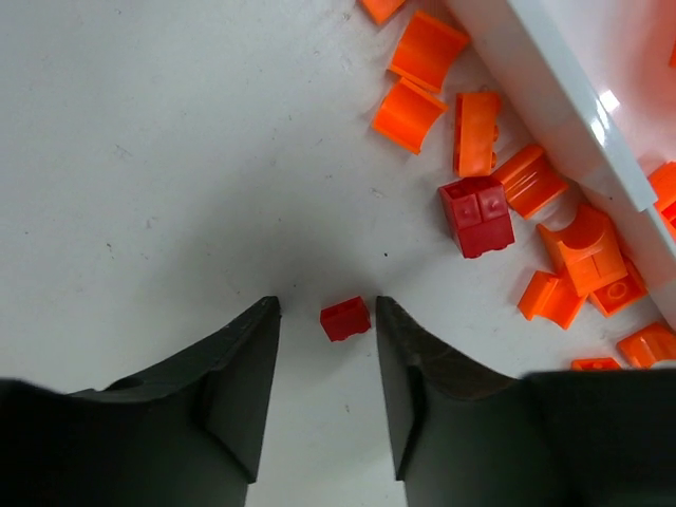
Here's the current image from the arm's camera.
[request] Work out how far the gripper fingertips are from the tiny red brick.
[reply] 1.0 centimeters.
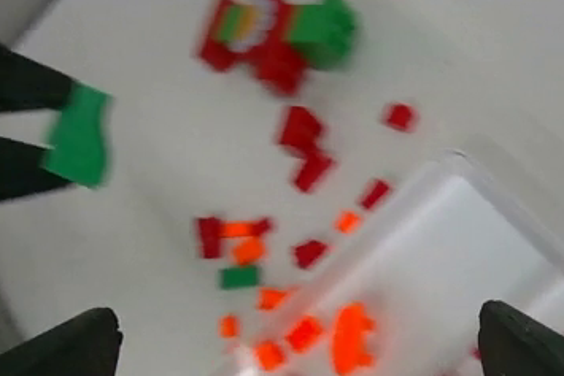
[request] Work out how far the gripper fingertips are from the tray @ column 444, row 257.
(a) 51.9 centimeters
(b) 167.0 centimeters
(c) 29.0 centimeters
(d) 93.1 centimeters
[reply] (c) 29.0 centimeters
